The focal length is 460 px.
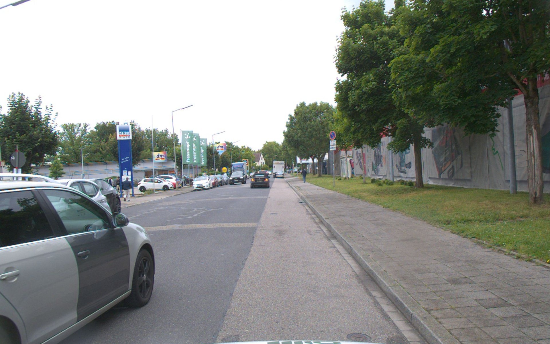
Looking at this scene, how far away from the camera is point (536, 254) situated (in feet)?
21.3

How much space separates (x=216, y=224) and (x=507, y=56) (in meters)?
9.39

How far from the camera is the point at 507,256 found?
6778mm

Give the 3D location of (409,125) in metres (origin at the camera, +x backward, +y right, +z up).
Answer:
(-18.91, 5.32, 1.68)

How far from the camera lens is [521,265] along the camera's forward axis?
6.19m

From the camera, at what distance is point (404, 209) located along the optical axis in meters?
13.5

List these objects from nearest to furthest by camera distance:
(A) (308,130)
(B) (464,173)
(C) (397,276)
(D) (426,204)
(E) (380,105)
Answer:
(C) (397,276), (D) (426,204), (E) (380,105), (B) (464,173), (A) (308,130)

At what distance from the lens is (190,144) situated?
57978mm

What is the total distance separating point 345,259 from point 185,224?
691 cm

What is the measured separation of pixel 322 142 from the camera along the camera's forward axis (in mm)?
76413

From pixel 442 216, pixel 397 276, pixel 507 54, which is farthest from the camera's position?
pixel 507 54

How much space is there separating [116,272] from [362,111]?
18762 mm

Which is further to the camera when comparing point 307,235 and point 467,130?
point 467,130

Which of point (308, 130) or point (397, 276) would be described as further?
point (308, 130)

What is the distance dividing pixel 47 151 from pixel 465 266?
26.6 m

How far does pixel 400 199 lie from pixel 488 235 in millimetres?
8762

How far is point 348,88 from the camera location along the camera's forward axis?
21412 millimetres

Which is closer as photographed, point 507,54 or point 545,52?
point 545,52

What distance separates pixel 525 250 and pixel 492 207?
18.2 feet

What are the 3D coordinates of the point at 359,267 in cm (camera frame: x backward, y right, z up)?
(-738, 127, -150)

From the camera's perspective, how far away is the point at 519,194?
1510 cm

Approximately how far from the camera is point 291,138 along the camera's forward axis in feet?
213

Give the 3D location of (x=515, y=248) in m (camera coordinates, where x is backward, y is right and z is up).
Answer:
(-7.10, 3.62, -1.16)
